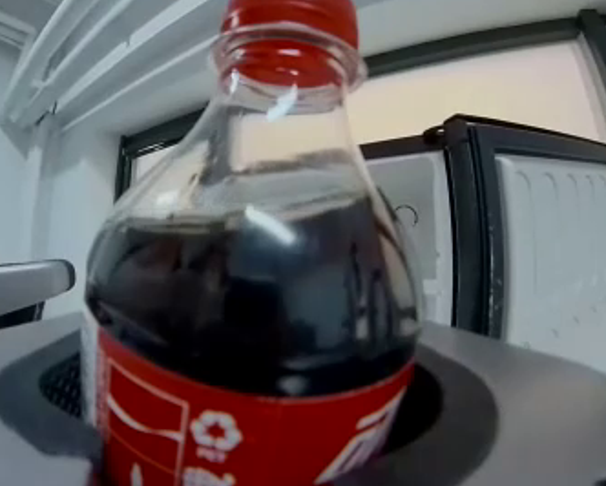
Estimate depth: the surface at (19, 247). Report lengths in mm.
Roughly 1562 millimetres.
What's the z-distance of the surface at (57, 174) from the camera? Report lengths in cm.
Roughly 162.4 centimetres.
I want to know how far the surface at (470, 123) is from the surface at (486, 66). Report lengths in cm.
Roughly 93.2 centimetres.
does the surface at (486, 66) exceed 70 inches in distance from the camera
Nope.
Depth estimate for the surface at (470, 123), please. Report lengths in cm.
Roughly 24.2 centimetres.
